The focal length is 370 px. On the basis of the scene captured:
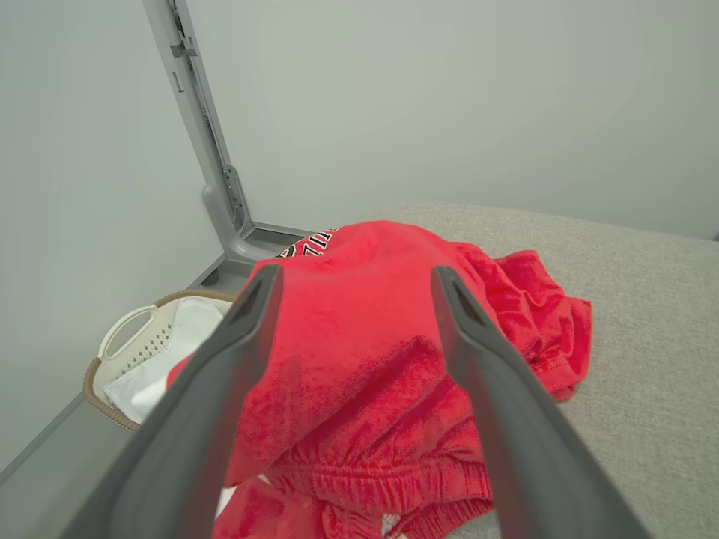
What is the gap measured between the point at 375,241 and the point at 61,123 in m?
0.528

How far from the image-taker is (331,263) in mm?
198

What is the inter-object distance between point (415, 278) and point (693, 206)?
63.7 cm

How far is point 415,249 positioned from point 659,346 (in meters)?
0.189

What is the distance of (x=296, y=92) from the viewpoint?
2.210 ft

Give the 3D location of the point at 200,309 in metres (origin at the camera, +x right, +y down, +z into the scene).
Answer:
(-0.283, 0.071, 0.642)

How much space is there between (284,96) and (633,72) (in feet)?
1.832

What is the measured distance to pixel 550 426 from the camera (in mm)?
62

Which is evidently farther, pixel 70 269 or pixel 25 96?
pixel 70 269

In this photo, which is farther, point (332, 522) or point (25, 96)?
point (25, 96)

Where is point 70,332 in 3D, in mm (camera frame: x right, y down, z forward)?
(-441, 96, 534)

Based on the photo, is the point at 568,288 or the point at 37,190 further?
the point at 37,190

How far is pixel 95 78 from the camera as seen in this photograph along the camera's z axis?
500 mm

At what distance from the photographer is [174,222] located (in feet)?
2.241

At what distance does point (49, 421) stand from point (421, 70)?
2.603 feet

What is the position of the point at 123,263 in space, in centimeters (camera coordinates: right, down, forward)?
(-40.0, -1.1, 59.9)

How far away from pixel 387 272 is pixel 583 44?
1.739ft

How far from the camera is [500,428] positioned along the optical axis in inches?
2.56

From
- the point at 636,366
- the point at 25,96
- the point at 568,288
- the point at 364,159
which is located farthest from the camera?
the point at 364,159

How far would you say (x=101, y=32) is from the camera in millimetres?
493

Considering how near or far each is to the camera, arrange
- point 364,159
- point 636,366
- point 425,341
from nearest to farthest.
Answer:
point 425,341
point 636,366
point 364,159

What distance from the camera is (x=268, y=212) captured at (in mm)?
890

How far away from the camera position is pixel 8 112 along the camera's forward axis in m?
0.410
